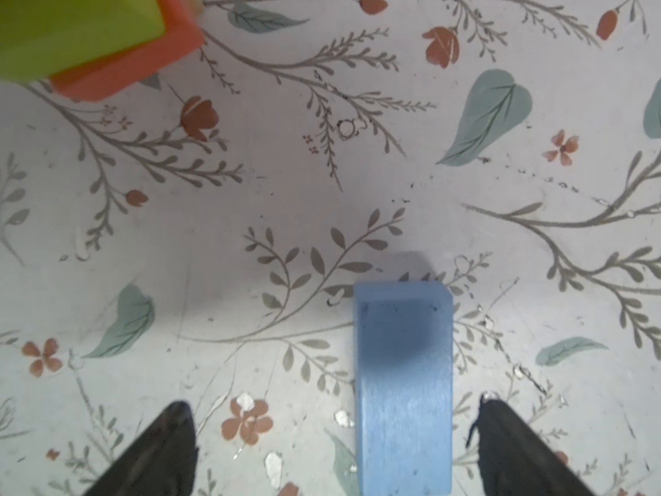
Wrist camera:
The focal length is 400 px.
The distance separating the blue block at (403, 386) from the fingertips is 3.2 cm.
